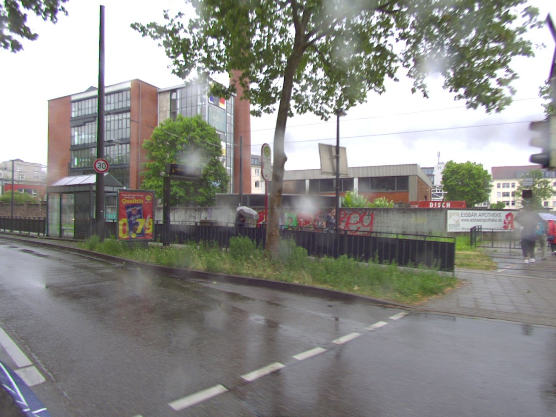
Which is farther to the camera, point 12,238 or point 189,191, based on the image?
point 189,191

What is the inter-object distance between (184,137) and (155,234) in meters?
25.8

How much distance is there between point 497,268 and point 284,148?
741cm

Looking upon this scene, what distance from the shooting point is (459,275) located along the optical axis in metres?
7.92

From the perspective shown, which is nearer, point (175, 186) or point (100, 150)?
point (175, 186)

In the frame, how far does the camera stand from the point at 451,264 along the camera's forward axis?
27.8 ft

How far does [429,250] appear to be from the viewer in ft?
28.9

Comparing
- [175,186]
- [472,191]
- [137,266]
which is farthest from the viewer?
[472,191]

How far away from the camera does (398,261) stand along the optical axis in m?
9.08

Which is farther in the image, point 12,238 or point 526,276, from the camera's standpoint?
point 12,238

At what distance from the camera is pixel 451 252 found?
8504 mm

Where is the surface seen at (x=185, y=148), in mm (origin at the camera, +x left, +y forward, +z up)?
(11228, 42540, 7062)

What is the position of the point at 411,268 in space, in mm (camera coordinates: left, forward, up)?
(-2996, 7707, -1309)

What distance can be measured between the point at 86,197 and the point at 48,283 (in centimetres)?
950

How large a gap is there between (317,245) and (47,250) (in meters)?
12.0

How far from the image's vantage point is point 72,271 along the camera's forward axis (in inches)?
373

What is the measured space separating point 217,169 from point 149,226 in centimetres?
2640

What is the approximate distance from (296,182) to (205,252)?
1933 cm

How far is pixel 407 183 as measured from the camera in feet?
93.6

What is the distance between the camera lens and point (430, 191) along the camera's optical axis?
34.8 meters

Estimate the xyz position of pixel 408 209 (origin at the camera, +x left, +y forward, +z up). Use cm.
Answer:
(-766, 2008, -5)

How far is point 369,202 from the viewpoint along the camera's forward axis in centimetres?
2148

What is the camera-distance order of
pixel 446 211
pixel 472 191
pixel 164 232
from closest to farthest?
pixel 164 232 → pixel 446 211 → pixel 472 191
